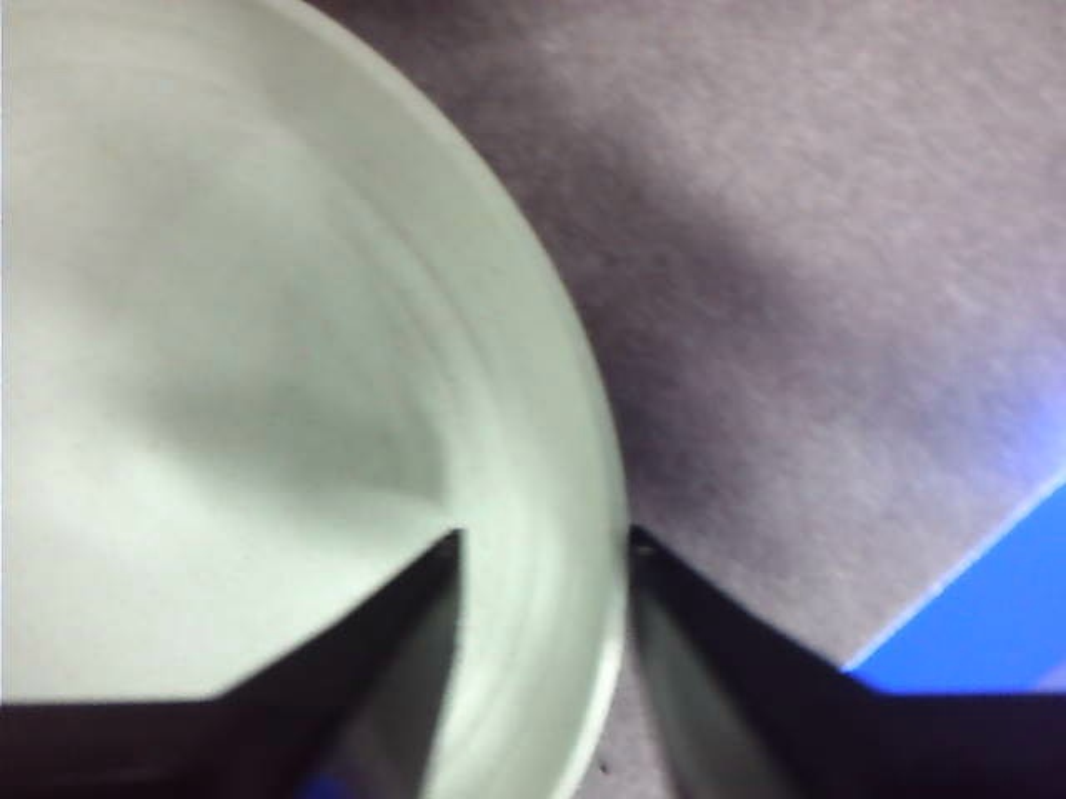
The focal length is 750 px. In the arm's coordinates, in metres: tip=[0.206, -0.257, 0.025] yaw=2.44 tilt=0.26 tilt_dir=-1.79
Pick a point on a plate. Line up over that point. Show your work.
Plate: at (252, 333)
Going straight down, the gripper lands at: (548, 544)
Gap right in the picture ≈ -0.059 m
Gap up in the picture ≈ 0.038 m
Picture right, in the arm's axes = (cos(yaw), sin(yaw)) = (cos(2.44), sin(2.44)) = (-0.764, 0.645)
Picture up, in the arm's axes = (-sin(yaw), cos(yaw)) = (-0.645, -0.764)
Move = gap right × picture right + gap up × picture up = -0.059 × (-0.764, 0.645) + 0.038 × (-0.645, -0.764) = (0.021, -0.067) m
New position = tip + move = (0.206, -0.257) + (0.021, -0.067) = (0.227, -0.324) m
Distance to move = √(0.021² + (-0.067)²) = 0.070 m
Lined up before moving (within 0.02 m)? 0.070 ≥ 0.02, so no
